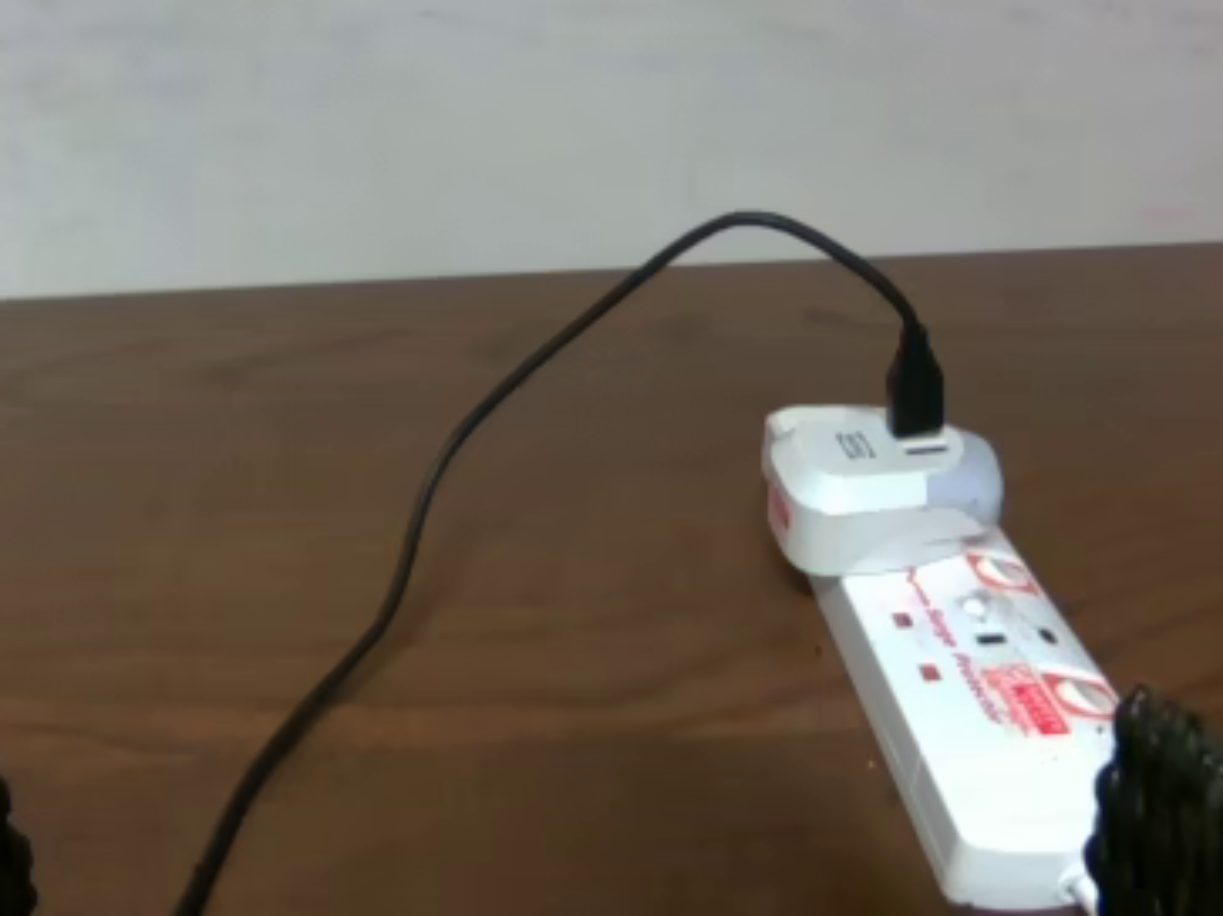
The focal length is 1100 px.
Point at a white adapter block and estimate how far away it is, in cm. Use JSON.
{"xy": [985, 692], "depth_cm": 29.6}
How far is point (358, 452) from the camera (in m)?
0.463
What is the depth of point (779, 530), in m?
0.352
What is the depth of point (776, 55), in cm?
56.5
